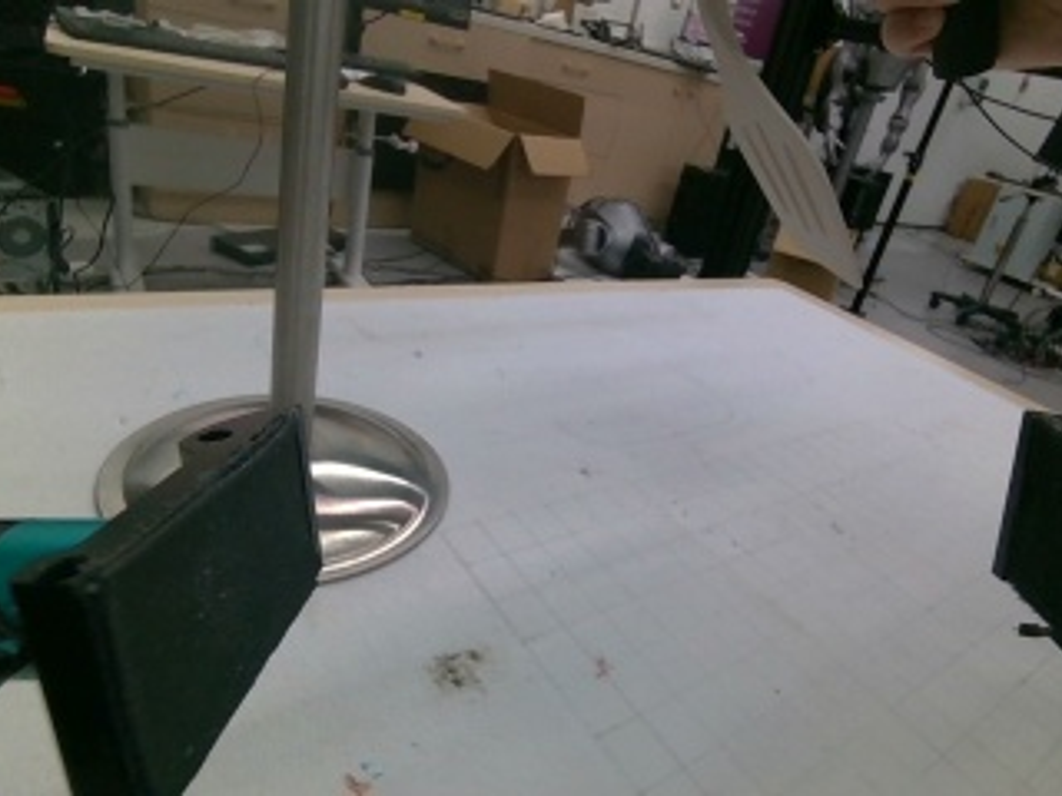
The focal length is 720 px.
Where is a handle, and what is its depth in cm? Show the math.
Position in the image: (967, 41)
Edges: (937, 39), (997, 39)
Size in pixels = 997 - 937 = 60 px
Real size ≈ 2.3 cm
Distance from the camera = focal length · real size / size in pixels = 720 · 2.3 / 60 = 27.6 cm
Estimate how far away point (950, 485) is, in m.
0.501
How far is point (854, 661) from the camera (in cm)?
31.7
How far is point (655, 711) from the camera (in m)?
0.267
